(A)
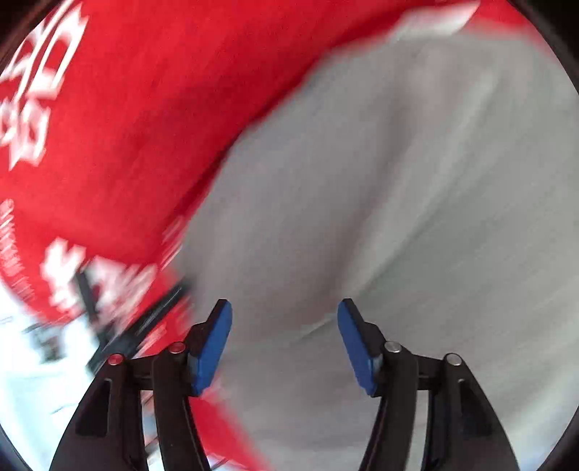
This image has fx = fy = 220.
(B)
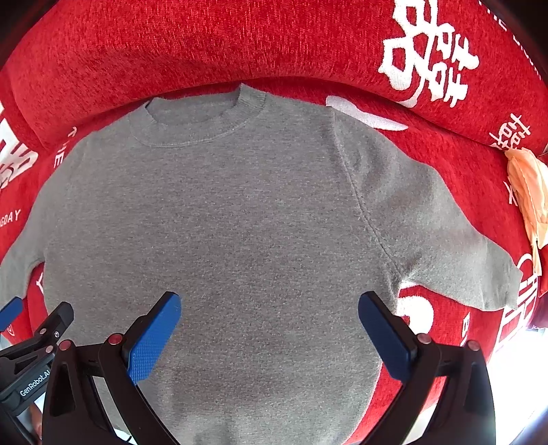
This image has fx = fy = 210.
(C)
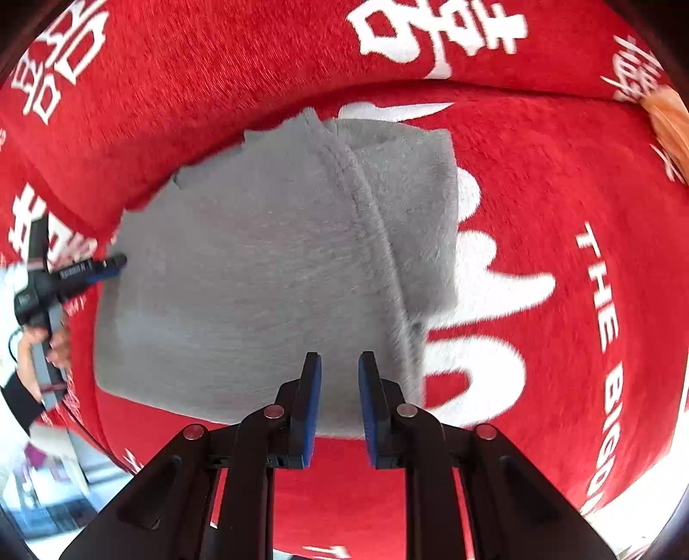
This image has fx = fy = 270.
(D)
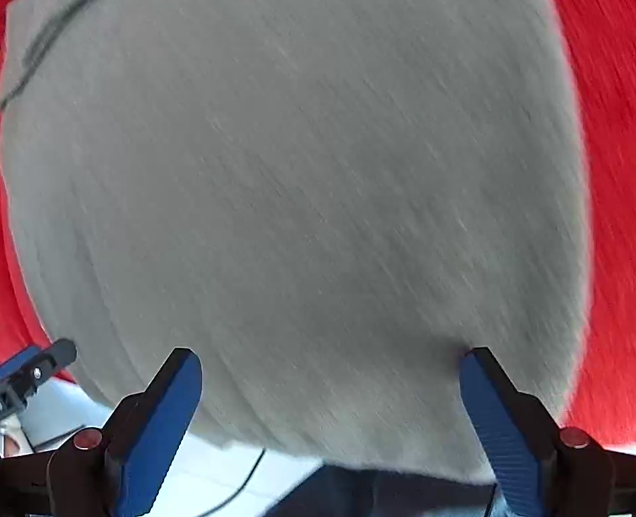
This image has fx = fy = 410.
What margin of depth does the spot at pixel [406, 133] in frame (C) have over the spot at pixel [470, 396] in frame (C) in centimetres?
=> 5
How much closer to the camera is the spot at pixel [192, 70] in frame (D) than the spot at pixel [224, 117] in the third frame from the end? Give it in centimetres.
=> 5
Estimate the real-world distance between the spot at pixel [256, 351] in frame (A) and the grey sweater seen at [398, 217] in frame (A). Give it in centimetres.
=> 17
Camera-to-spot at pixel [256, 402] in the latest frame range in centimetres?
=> 17
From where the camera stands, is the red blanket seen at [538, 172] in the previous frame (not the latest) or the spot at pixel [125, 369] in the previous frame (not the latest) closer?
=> red blanket seen at [538, 172] in the previous frame (not the latest)
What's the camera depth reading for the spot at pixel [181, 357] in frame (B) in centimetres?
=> 14
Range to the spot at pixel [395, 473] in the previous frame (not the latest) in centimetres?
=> 15
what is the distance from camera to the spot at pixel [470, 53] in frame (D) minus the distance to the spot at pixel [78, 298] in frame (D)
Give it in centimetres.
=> -14
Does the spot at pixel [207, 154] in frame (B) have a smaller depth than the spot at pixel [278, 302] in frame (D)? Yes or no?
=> no
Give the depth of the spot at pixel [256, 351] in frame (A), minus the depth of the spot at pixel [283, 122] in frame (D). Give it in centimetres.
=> 7
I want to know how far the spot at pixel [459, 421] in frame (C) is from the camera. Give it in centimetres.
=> 15
